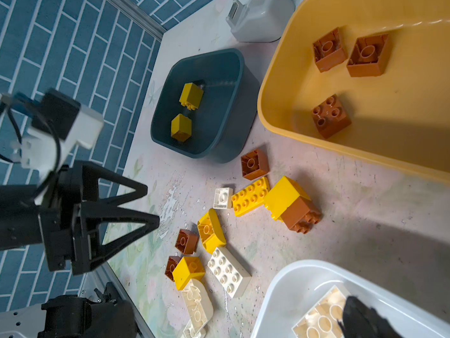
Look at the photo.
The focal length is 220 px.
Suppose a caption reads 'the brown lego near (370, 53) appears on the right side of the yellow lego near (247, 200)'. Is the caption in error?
no
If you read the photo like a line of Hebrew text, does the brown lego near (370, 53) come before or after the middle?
before
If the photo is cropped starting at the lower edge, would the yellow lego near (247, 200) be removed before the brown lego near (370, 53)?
yes
